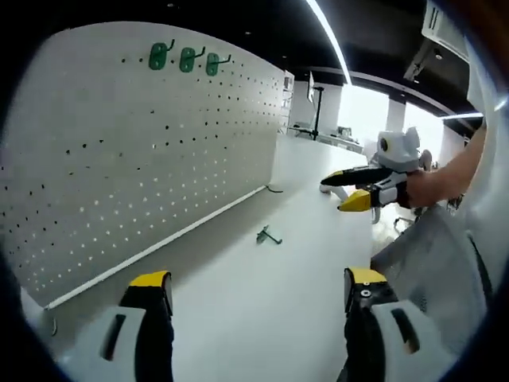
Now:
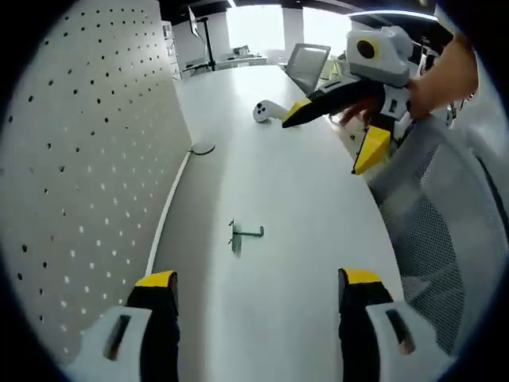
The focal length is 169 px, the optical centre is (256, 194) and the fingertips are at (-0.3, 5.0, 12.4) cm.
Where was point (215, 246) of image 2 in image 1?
[246, 234]
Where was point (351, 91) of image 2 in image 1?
[373, 174]
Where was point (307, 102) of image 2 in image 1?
[340, 173]
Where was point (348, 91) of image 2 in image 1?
[371, 174]
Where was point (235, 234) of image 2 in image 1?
[264, 233]
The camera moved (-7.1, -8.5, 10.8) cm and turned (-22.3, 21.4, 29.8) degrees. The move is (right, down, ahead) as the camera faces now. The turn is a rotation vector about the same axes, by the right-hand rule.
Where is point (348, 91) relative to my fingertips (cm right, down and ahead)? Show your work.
Match in image 1: (371, 174)
Lens distortion: noticeable, but triangulation still works here
Without the rotation = (371, 174) rotated by (22.3, -21.4, -29.8) degrees = (267, 68)
Shift in x = 267 - 348 = -81 px
Pixels from centre = 267 - 256 = 11 px
Depth = (focal length * move right - pixels from centre * move ahead) / shift = (169 * (-7.1) - 11 * 10.8) / (-81) = (-1199.9 - 118.8) / (-81) = -1318.7 / (-81) = 16.3 cm
Right of the camera: about 11.8 cm
Down from the camera: about -13.2 cm
From the fingertips = (right, down, depth) - fingertips = (11.8, -13.2, 16.3) - (-0.3, 5.0, 12.4) = (12.1, -18.2, 3.9) cm
Between the fingers? no
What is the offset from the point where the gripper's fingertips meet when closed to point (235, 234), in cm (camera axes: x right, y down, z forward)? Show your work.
Match in image 1: (264, 233)
Lens distortion: small
Without the rotation = (264, 233) rotated by (22.3, -21.4, -29.8) degrees = (203, 176)
Shift in y = 176 - 234 = -58 px
Pixels from centre = 176 - 194 = -18 px
Depth = (focal length * move down - pixels from centre * move ahead) / shift = (169 * (-8.5) - (-18) * 10.8) / (-58) = (-1436.5 - (-194.4)) / (-58) = -1242.1 / (-58) = 21.4 cm
Right of the camera: about -2.8 cm
Down from the camera: about 5.3 cm
From the fingertips = (right, down, depth) - fingertips = (-2.8, 5.3, 21.4) - (-0.3, 5.0, 12.4) = (-2.5, 0.3, 9.0) cm
Between the fingers? no
